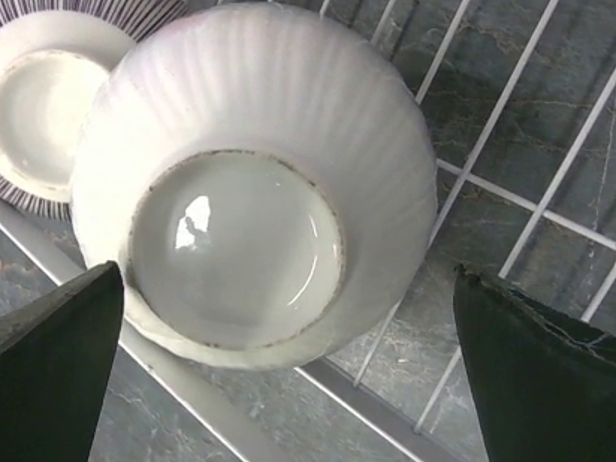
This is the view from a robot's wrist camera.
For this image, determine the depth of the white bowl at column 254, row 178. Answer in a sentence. The distance from the camera to the white bowl at column 254, row 178 is 13.7 cm.
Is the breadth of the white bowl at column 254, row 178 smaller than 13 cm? Yep
